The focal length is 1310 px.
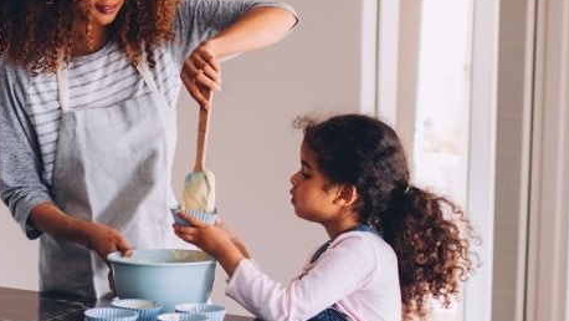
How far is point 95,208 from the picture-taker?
2315 millimetres

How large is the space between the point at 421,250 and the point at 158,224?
48 centimetres

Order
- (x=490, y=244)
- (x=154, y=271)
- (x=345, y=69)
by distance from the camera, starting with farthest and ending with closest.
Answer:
(x=490, y=244), (x=345, y=69), (x=154, y=271)

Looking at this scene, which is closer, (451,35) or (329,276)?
(329,276)

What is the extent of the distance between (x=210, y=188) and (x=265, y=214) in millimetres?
1605

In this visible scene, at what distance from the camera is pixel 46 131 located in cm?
231

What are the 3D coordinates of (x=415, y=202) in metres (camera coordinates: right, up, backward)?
(0.23, -0.07, -2.27)

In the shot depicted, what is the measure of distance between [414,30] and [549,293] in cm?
142

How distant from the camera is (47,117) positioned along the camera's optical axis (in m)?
2.31

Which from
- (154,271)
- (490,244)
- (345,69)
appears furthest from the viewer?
(490,244)

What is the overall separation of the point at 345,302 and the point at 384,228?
218mm

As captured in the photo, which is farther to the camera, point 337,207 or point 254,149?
point 254,149

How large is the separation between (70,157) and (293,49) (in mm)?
1527

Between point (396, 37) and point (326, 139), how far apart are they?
5.06 ft

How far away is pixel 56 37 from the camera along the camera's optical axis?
7.42 ft

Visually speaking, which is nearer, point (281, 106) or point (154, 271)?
point (154, 271)

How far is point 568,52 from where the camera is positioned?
477 centimetres

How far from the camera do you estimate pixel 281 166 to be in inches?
149

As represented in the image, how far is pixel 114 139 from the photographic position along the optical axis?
7.60 feet

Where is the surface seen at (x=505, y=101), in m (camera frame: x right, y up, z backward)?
(0.81, 0.22, -4.88)

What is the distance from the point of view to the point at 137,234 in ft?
7.64

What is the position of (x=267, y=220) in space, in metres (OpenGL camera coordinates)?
(-0.05, -0.18, -3.82)

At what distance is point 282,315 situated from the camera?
2.05 metres
